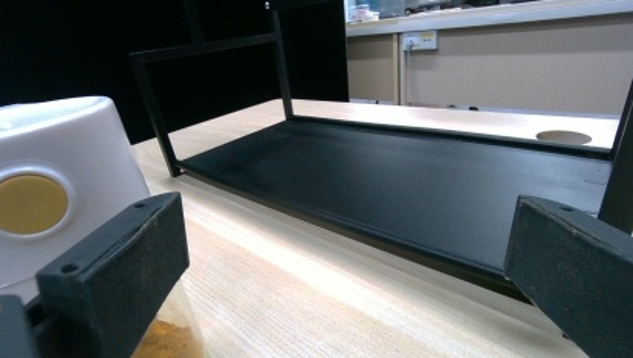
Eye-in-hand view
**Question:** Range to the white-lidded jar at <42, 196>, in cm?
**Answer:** approximately 4.9 cm

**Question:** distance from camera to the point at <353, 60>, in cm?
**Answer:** approximately 161.8 cm

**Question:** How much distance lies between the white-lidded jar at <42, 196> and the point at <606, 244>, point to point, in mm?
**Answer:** approximately 93 mm

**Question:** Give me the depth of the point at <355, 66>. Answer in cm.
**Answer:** approximately 163.1 cm

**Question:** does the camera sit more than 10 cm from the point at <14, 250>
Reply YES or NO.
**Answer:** NO

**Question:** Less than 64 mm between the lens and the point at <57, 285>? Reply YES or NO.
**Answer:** YES

